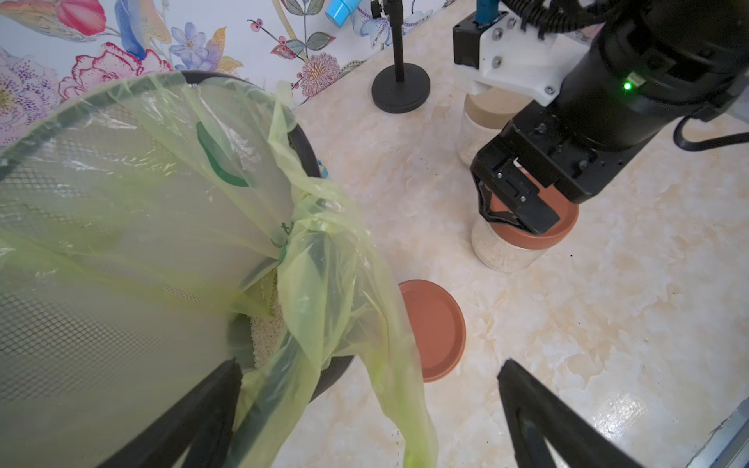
The planar move that aligns the end effector with the beige-lidded jar @ (487, 122) is 0.14 m to the right and 0.05 m up.
From the end effector fingertips to the lid @ (435, 316) it is 0.16 m.
To be level with the beige-lidded jar @ (487, 122), the gripper must still advance 0.28 m.
